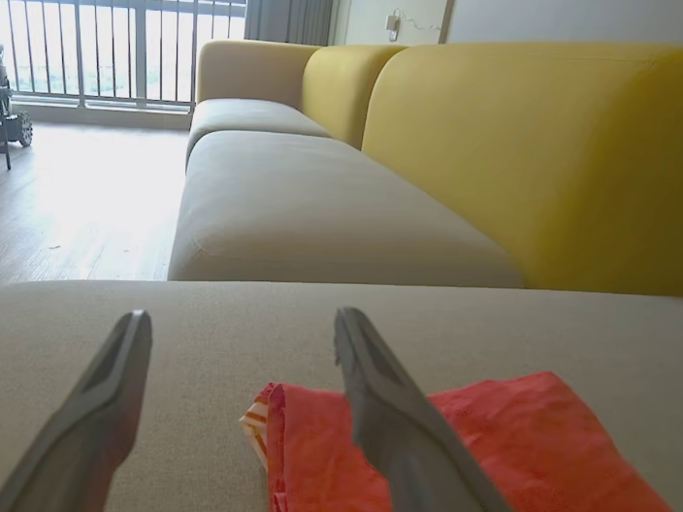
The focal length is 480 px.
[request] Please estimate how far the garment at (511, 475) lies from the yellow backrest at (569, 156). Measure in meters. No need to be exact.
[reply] 0.67 m
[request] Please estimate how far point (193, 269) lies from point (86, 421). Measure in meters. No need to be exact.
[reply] 0.68 m
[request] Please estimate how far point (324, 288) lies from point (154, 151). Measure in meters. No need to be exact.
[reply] 2.44 m
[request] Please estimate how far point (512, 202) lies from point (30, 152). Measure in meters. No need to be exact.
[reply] 2.44 m
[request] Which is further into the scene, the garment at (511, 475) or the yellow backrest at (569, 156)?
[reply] the yellow backrest
